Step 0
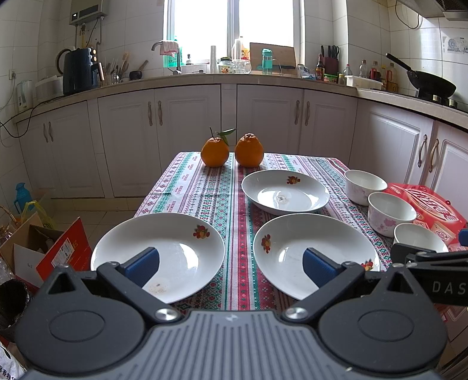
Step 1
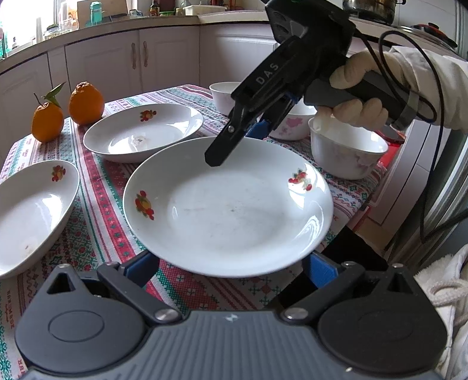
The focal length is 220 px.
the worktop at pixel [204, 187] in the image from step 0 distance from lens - 0.50 m.
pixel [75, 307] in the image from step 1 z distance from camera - 0.05 m.
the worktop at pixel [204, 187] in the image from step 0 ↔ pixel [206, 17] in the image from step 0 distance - 1.64 m.
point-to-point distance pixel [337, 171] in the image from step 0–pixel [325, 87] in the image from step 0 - 0.74 m.
